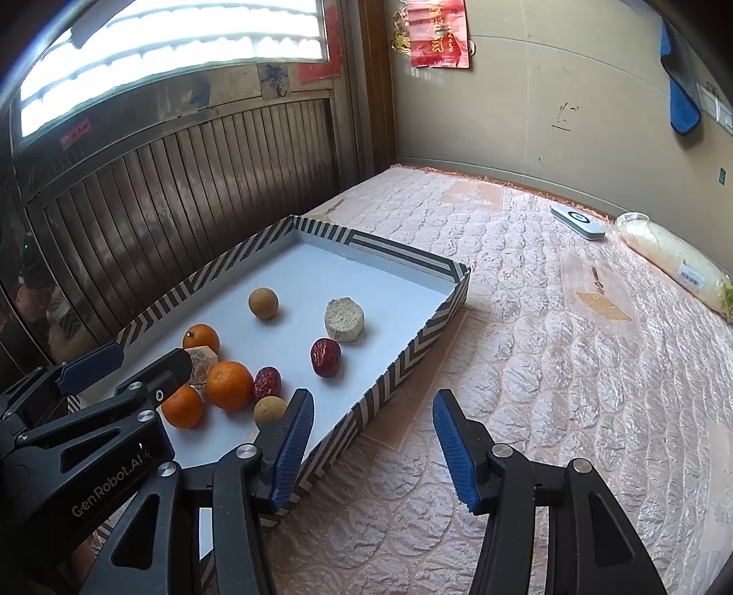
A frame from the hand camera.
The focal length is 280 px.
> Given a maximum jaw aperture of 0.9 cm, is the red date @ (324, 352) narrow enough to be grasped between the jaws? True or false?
False
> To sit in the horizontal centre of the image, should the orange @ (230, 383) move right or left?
right
